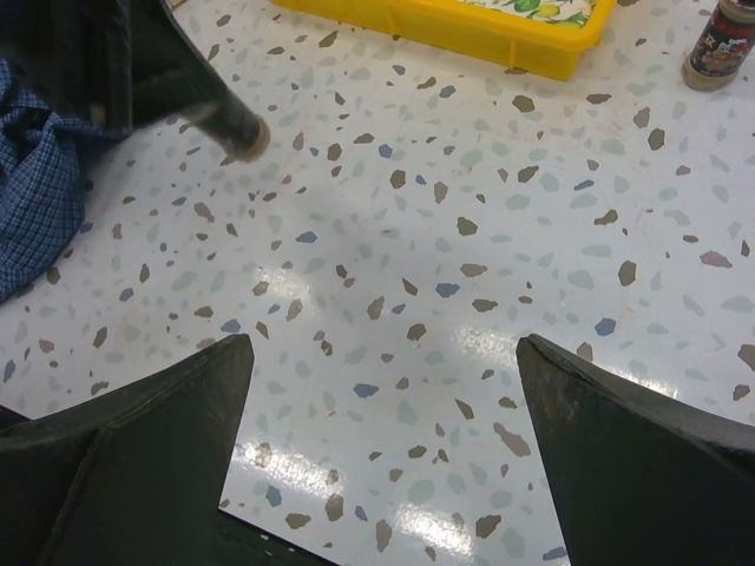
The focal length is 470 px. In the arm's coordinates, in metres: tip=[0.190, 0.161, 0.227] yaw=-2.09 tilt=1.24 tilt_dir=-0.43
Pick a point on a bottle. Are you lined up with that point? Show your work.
Bottle: pixel (714, 61)
Going straight down, the gripper lands at: (452, 411)
Gap right in the picture ≈ 0.215 m
Gap up in the picture ≈ 0.252 m
Picture right, in the arm's axes = (cos(yaw), sin(yaw)) = (cos(-2.09), sin(-2.09)) = (-0.496, -0.868)
Picture up, in the arm's axes = (-sin(yaw), cos(yaw)) = (0.868, -0.496)
Move = gap right * picture right + gap up * picture up = 0.215 * (-0.496, -0.868) + 0.252 * (0.868, -0.496) = (0.112, -0.312) m
Goal = tip + move = (0.190, 0.161) + (0.112, -0.312) = (0.302, -0.151) m
Length of the move = sqrt(0.112^2 + (-0.312)^2) = 0.331 m
Lined up (within 0.02 m)? 0.331 >= 0.02, so no
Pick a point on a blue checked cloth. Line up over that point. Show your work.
Blue checked cloth: pixel (40, 176)
Going straight down, the gripper lands at: (452, 411)
Gap right in the picture ≈ -0.358 m
Gap up in the picture ≈ 0.207 m
Picture right, in the arm's axes = (cos(yaw), sin(yaw)) = (cos(-2.09), sin(-2.09)) = (-0.496, -0.868)
Picture up, in the arm's axes = (-sin(yaw), cos(yaw)) = (0.868, -0.496)
Move = gap right * picture right + gap up * picture up = -0.358 * (-0.496, -0.868) + 0.207 * (0.868, -0.496) = (0.357, 0.208) m
Goal = tip + move = (0.190, 0.161) + (0.357, 0.208) = (0.547, 0.369) m
Length of the move = sqrt(0.357^2 + 0.208^2) = 0.413 m
Lined up before the move (within 0.02 m)? 0.413 >= 0.02, so no
